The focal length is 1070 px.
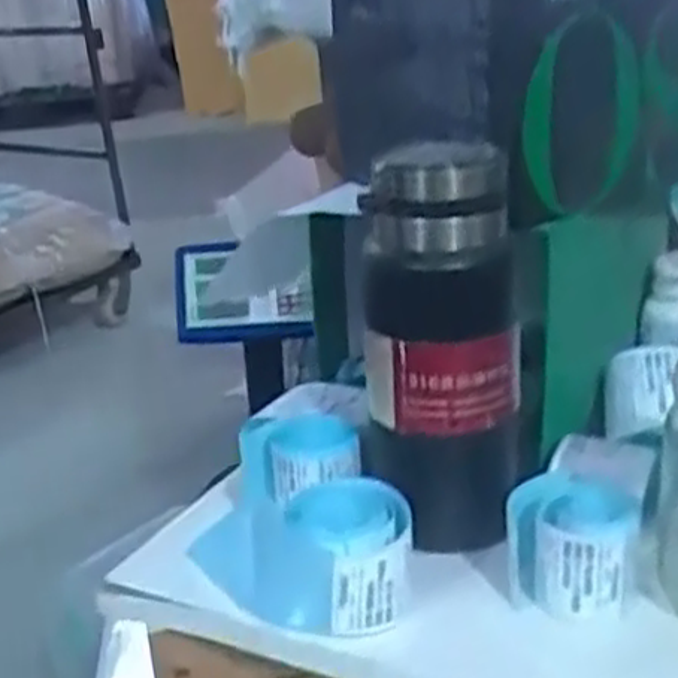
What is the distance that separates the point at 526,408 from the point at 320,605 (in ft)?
0.581

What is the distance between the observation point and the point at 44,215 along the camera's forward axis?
2.485 metres

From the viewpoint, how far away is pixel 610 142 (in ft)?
1.948

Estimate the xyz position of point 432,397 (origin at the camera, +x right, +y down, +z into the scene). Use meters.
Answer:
(0.047, 0.030, 0.542)

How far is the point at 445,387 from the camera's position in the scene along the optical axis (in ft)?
1.770

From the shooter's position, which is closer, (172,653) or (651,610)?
(651,610)

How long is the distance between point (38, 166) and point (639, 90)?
2.166 metres

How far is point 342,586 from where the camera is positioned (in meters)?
0.507

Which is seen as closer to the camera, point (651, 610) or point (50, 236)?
point (651, 610)

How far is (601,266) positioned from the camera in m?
0.623

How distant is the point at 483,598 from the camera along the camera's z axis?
0.549 m

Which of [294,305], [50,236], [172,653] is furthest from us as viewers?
[50,236]

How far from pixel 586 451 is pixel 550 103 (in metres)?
0.193

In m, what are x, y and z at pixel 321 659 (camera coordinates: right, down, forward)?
(-0.008, 0.157, 0.519)

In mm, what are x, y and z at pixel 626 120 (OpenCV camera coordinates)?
(155, -118, 592)

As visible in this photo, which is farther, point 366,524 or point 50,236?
point 50,236

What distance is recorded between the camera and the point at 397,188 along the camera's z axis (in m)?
0.531

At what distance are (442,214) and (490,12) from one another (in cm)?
10.5

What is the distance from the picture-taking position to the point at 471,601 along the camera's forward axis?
1.800 ft

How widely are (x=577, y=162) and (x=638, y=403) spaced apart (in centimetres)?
14.5

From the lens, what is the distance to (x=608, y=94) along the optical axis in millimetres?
581

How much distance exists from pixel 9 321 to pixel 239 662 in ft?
6.278

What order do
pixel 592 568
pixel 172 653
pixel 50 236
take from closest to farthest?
pixel 592 568, pixel 172 653, pixel 50 236
